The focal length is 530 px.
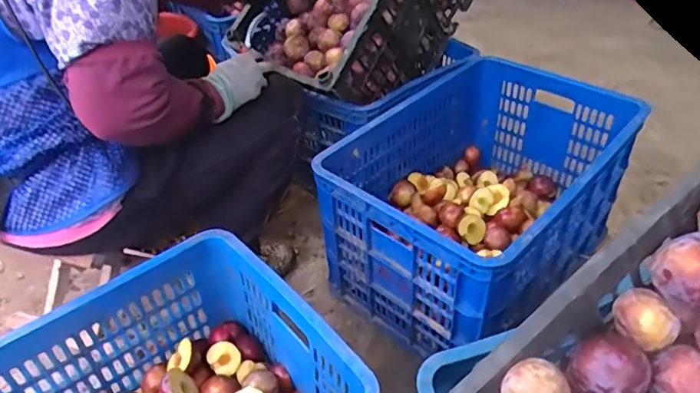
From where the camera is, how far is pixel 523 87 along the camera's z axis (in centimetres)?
113.3

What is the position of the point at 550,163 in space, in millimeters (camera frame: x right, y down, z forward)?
(434, -70, 1146)

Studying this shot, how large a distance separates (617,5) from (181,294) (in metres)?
1.717

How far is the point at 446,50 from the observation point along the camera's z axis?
123.7 centimetres

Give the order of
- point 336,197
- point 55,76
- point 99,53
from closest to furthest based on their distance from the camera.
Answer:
point 99,53 < point 55,76 < point 336,197

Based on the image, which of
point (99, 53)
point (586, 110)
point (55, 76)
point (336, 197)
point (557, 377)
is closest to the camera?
point (557, 377)

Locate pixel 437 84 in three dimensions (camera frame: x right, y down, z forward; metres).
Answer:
(0.178, -0.227, 1.073)

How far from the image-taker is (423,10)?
3.778 feet

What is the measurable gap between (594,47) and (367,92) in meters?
1.042

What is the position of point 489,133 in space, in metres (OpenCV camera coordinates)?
(0.326, -0.147, 1.243)

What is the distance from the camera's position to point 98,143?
0.709m

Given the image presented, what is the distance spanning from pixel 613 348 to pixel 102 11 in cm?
58.5

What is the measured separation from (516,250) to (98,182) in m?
0.570

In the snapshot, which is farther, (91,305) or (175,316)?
(175,316)

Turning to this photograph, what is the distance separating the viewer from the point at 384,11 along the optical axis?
3.431 feet

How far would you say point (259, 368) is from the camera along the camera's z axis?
76.8 centimetres

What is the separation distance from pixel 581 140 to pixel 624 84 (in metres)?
0.720

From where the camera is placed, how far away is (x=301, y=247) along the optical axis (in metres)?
1.160

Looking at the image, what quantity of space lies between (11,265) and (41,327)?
2.265 feet

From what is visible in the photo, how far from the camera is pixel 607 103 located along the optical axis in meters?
1.002

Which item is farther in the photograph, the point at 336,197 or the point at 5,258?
the point at 5,258

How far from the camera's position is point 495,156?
4.109ft

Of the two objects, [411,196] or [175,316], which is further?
[411,196]
